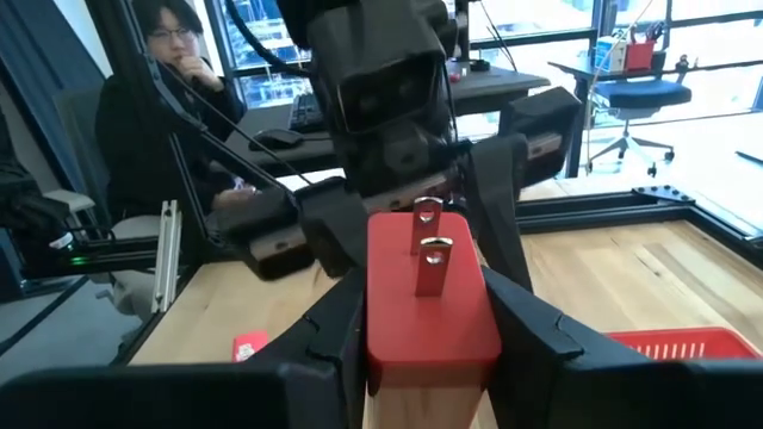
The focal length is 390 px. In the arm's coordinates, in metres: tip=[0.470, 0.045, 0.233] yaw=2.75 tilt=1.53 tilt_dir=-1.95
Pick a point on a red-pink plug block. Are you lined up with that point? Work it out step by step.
Red-pink plug block: pixel (426, 309)
Where the gripper would land if lowered straight down: (425, 279)
Error right in the image: about 0.000 m
Error up in the image: about -0.025 m
Image right, in the arm's axes = (cos(yaw), sin(yaw)) = (cos(2.75), sin(2.75)) = (-0.924, 0.382)
Image up, in the arm's axes = (-sin(yaw), cos(yaw)) = (-0.382, -0.924)
Move = error right * image right + error up * image up = 0.000 * (-0.924, 0.382) + (-0.025) * (-0.382, -0.924) = (0.010, 0.023) m
New position = tip + move = (0.470, 0.045) + (0.010, 0.023) = (0.480, 0.068) m
Distance to move = sqrt(0.010^2 + 0.023^2) = 0.025 m
Lined up (within 0.02 m)? 0.025 >= 0.02, so no
